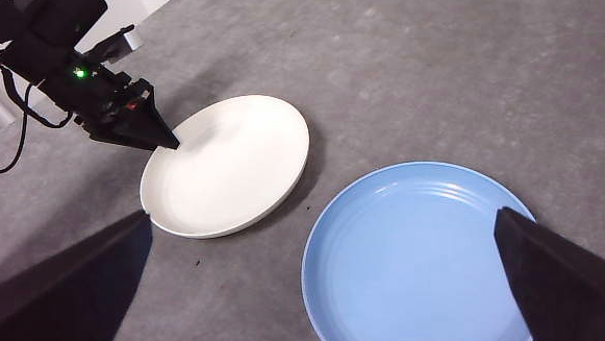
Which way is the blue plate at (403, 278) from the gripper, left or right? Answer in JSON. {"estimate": "right"}
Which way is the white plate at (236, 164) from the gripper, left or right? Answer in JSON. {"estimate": "left"}
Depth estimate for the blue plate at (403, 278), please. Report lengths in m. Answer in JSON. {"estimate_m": 0.398}
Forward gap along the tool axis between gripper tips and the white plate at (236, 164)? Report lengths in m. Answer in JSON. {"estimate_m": 0.388}
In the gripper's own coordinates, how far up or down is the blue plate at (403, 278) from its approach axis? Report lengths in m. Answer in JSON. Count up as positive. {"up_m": -0.204}
